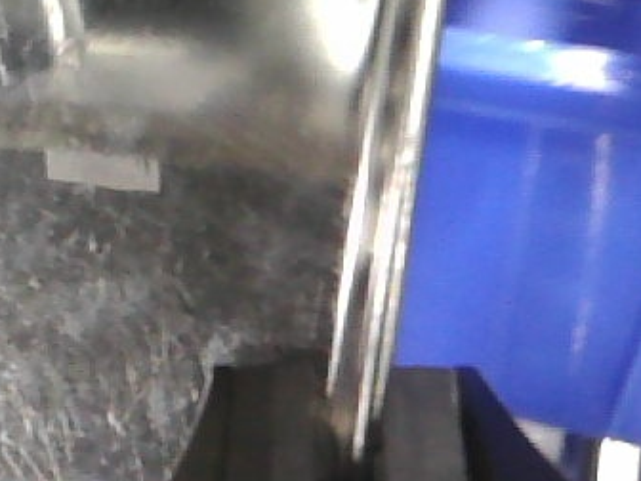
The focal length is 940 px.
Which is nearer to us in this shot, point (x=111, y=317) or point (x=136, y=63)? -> Point (x=111, y=317).
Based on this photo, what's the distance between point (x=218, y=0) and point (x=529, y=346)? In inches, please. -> Approximately 7.4 inches.
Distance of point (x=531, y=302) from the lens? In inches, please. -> Approximately 12.0 inches.
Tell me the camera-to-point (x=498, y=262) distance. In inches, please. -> Approximately 11.6 inches.
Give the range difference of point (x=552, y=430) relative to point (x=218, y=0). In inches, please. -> Approximately 6.9 inches.
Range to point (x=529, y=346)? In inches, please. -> Approximately 12.7 inches.
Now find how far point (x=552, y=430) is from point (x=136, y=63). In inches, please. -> Approximately 9.2 inches.
